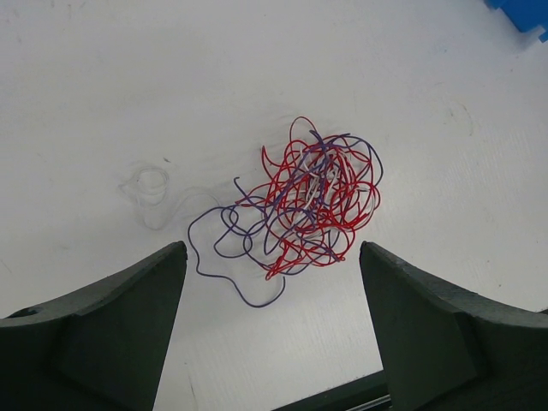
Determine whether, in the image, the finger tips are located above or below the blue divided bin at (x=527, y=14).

The finger tips appear below the blue divided bin at (x=527, y=14) in the image.

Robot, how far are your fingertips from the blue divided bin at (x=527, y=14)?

It measures 15.7 in.

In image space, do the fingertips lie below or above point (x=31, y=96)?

The fingertips appear below point (x=31, y=96) in the frame.

